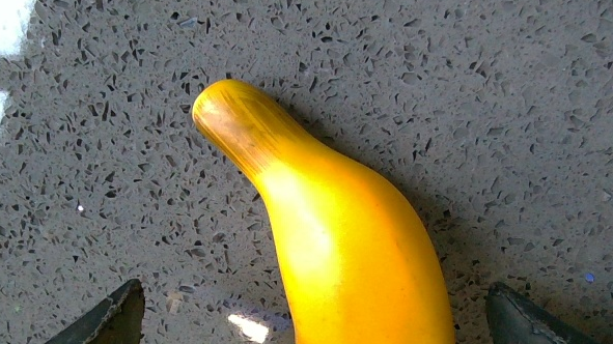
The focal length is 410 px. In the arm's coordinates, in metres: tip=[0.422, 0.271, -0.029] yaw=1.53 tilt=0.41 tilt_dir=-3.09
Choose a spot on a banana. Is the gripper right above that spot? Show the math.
Banana: pixel (354, 290)
Spot straight below the gripper: (313, 292)
Gap right in the image ~ 0.008 m
Gap up in the image ~ 0.006 m
Image right, in the arm's axes = (cos(yaw), sin(yaw)) = (cos(1.53), sin(1.53)) = (0.041, 0.999)
Image up, in the arm's axes = (-sin(yaw), cos(yaw)) = (-0.999, 0.041)
Move = gap right * image right + gap up * image up = 0.008 * (0.041, 0.999) + 0.006 * (-0.999, 0.041) = (-0.006, 0.008) m
Target = tip + move = (0.422, 0.271) + (-0.006, 0.008) = (0.416, 0.279) m
Length of the move = sqrt((-0.006)**2 + 0.008**2) = 0.010 m
Lined up (within 0.02 m)? 0.010 < 0.02, so yes
